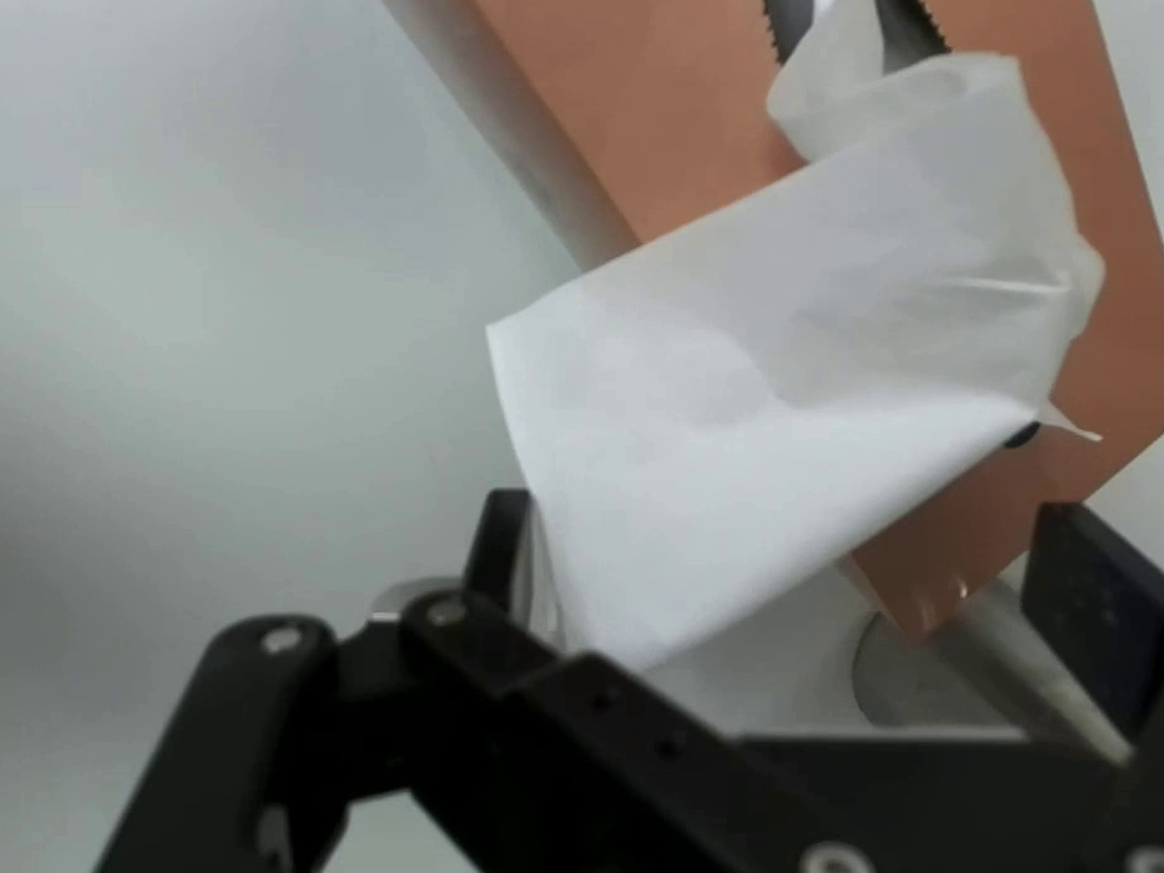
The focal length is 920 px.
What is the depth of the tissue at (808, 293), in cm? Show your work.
Physical size: about 9.4 cm
Edges: (514, 445), (1058, 166)
Size in pixels = sqrt((1058 - 514)^2 + (445 - 166)^2) = 611 px
Depth = focal length * physical size / size in pixels = 920 * 9.4 / 611 = 14.2 cm
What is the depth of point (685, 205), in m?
0.19
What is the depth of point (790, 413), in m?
0.14
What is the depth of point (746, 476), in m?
0.14
